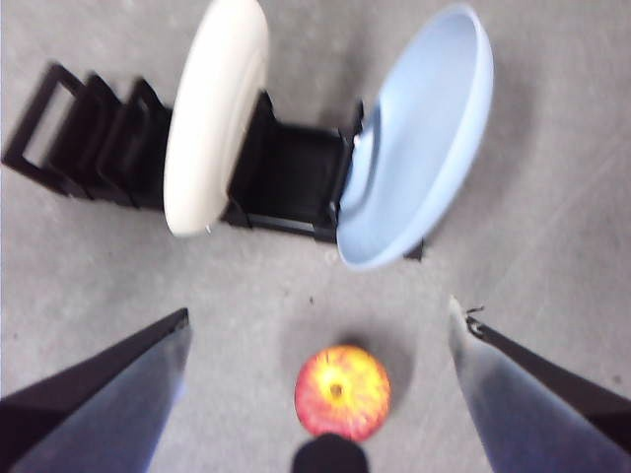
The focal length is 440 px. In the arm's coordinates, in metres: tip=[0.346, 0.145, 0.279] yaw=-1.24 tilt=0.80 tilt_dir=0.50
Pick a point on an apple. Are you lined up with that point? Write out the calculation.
Apple: pixel (342, 391)
Going straight down, the gripper lands at: (367, 383)
Error right in the picture ≈ -0.017 m
Error up in the picture ≈ -0.005 m
Picture right, in the arm's axes = (cos(yaw), sin(yaw)) = (cos(-1.24), sin(-1.24)) = (0.325, -0.946)
Picture up, in the arm's axes = (-sin(yaw), cos(yaw)) = (0.946, 0.325)
Move = error right × picture right + error up × picture up = -0.017 × (0.325, -0.946) + (-0.005) × (0.946, 0.325) = (-0.010, 0.014) m
New position = tip + move = (0.346, 0.145) + (-0.010, 0.014) = (0.336, 0.159) m
Length of the move = √((-0.010)² + 0.014²) = 0.017 m
Lined up (within 0.02 m)? 0.017 < 0.02, so yes
